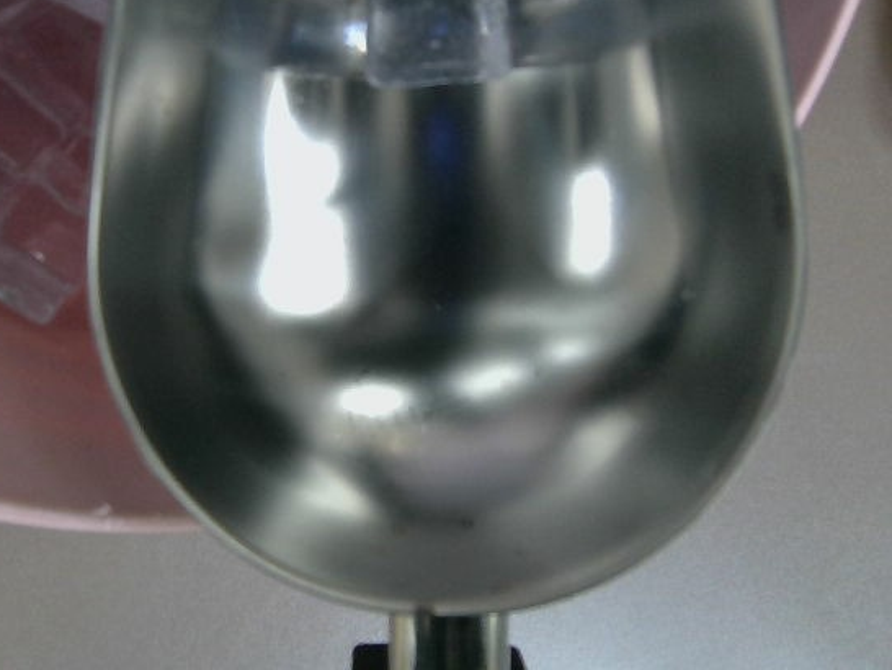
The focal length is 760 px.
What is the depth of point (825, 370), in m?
0.27
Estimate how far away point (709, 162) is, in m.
0.11
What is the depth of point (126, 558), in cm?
22.9
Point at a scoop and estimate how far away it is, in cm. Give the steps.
Position in the image: (446, 303)
Endpoints: (92, 277), (801, 277)
Size in the image = 801 − 92 = 709 px
Real size ≈ 10.3 cm
Distance from the camera = focal length × real size / size in the image = 760 × 10.3 / 709 = 11.0 cm
